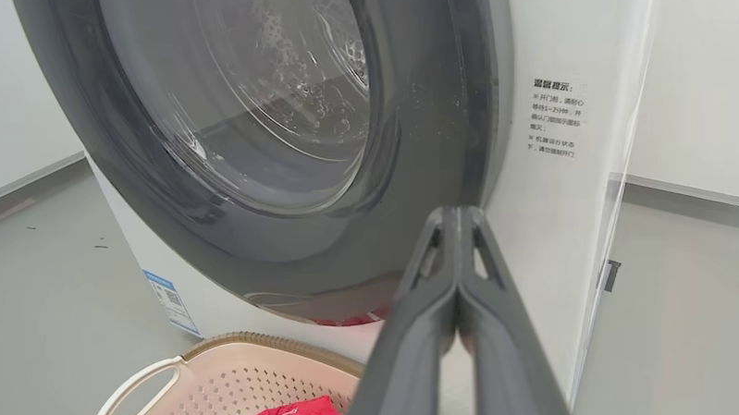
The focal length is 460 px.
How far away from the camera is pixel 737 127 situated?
69.8 cm

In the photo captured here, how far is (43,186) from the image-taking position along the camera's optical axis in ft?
4.165

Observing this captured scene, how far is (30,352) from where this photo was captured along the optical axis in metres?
0.778

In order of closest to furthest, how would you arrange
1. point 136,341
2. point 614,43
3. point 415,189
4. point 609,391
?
point 614,43
point 415,189
point 609,391
point 136,341

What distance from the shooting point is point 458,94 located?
0.745 feet

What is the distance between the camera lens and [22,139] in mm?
993

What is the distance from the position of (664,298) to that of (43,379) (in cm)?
93.4

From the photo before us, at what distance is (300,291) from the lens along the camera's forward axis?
38.7 cm

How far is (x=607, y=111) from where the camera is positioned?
22.4cm

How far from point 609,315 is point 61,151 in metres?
1.126

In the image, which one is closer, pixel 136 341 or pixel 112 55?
pixel 112 55

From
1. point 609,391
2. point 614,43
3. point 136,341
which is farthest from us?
point 136,341

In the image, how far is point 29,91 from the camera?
96.8 cm

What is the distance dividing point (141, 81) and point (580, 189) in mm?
356

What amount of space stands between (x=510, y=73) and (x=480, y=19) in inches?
1.69

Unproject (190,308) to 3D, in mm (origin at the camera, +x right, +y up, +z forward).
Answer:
(-241, -135, 669)

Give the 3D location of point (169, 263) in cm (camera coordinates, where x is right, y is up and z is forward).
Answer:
(-25.3, -7.0, 62.6)

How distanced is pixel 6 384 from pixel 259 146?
2.008 ft

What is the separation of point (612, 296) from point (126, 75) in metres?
0.703

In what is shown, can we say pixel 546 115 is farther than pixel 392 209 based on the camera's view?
No

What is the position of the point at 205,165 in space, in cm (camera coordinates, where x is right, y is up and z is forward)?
(-14.3, 3.7, 42.2)

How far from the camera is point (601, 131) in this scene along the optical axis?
23.1 cm

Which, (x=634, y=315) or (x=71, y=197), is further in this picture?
(x=71, y=197)
